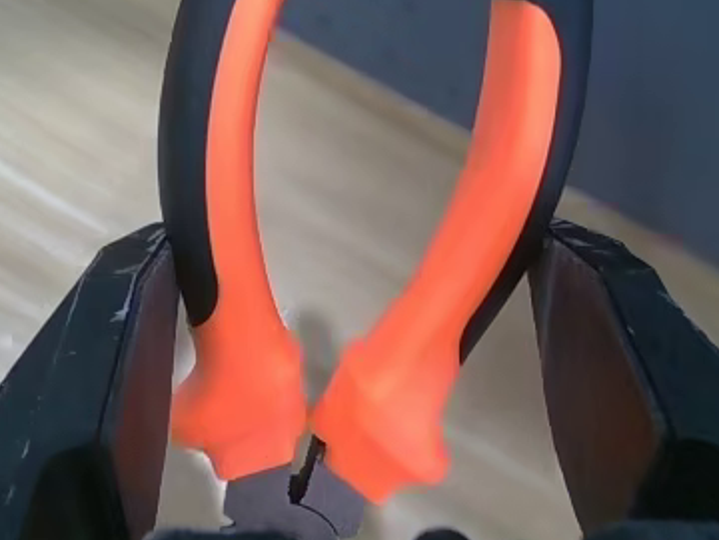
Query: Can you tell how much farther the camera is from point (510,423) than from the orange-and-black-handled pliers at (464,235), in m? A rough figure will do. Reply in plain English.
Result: Point (510,423) is more remote from the camera than the orange-and-black-handled pliers at (464,235) by 0.12 meters.
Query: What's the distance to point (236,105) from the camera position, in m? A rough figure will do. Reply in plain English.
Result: The scene depth at point (236,105) is 0.10 meters.
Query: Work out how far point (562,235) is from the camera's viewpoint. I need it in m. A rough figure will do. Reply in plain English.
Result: The depth of point (562,235) is 0.11 meters.
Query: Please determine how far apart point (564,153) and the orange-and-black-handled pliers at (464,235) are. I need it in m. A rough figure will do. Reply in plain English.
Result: In the real scene, point (564,153) and the orange-and-black-handled pliers at (464,235) are separated by 0.02 meters, point to point.
